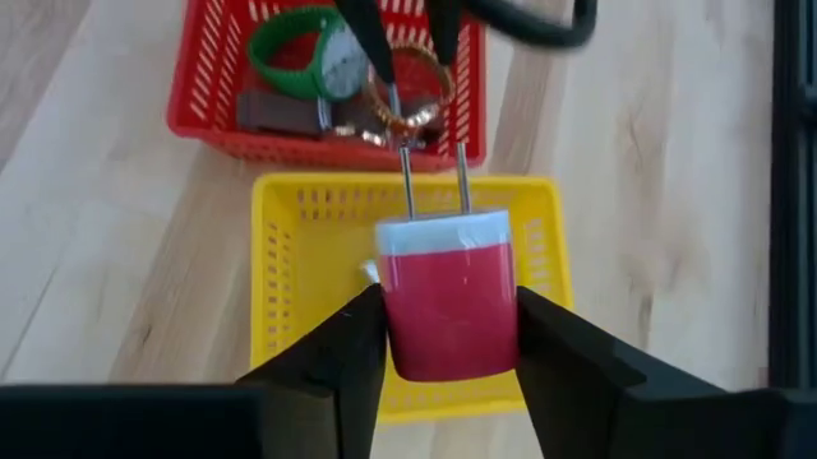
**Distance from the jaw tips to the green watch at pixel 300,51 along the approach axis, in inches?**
Around 7.3 in

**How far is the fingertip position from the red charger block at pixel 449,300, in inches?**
Around 0.9 in

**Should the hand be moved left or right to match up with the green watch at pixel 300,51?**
Left

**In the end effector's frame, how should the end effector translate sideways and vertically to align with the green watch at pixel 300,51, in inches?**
Left: 3.1 in; up: 2.8 in

